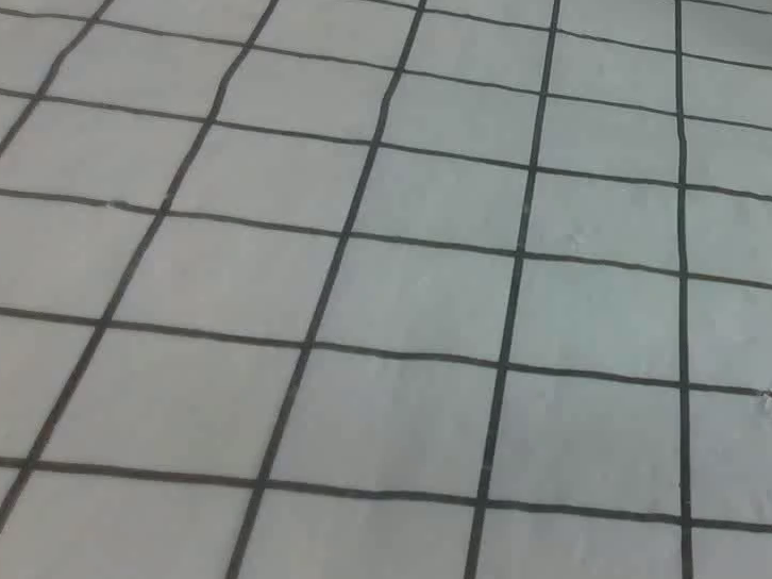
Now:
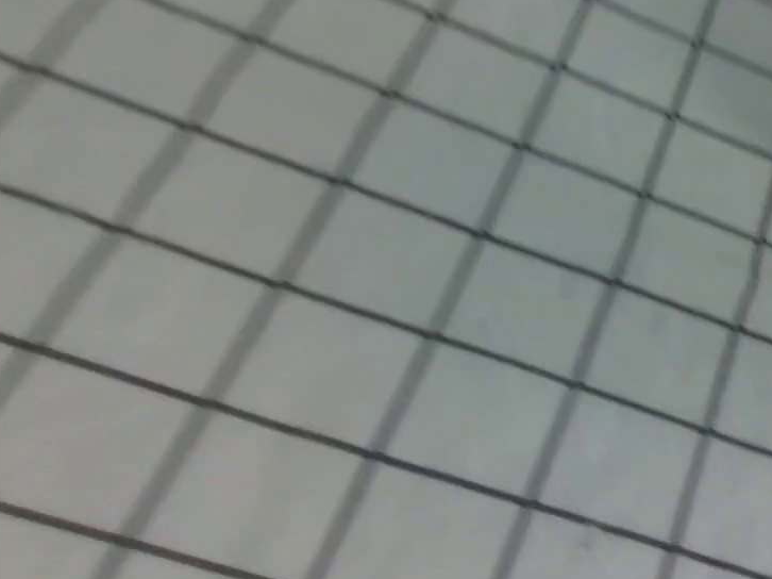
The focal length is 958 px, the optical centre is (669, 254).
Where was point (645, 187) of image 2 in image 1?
[679, 110]
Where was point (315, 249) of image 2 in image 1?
[363, 200]
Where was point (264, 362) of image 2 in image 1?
[349, 305]
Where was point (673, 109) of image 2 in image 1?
[677, 48]
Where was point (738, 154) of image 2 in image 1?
[759, 72]
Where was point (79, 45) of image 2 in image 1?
[65, 72]
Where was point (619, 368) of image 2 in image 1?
[721, 255]
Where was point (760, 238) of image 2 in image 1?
out of view
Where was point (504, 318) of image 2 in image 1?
[589, 231]
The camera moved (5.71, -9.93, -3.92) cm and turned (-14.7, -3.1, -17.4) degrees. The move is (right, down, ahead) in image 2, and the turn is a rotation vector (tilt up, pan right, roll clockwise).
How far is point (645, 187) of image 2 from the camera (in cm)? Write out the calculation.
Match in image 1: (679, 110)
Lens distortion: small
Corrected for the turn = (679, 110) rotated by (14.7, 3.1, 17.4) degrees = (818, -136)
Disparity in y = -136 - 187 = -323 px
Pixels from centre = -136 - 254 = -390 px
Depth = (focal length · move down - pixels from centre · move ahead) / disparity = (958 · (-9.93) - (-390) · (-3.92)) / (-323) = (-9512.94 - 1528.8) / (-323) = -11041.74 / (-323) = 34.2 cm
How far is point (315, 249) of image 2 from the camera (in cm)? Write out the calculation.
Match in image 1: (363, 200)
Lens distortion: small
Corrected for the turn = (363, 200) rotated by (14.7, 3.1, 17.4) degrees = (472, -137)
Disparity in y = -137 - 249 = -386 px
Pixels from centre = -137 - 254 = -391 px
Depth = (focal length · move down - pixels from centre · move ahead) / disparity = (958 · (-9.93) - (-391) · (-3.92)) / (-386) = (-9512.94 - 1532.72) / (-386) = -11045.66 / (-386) = 28.6 cm
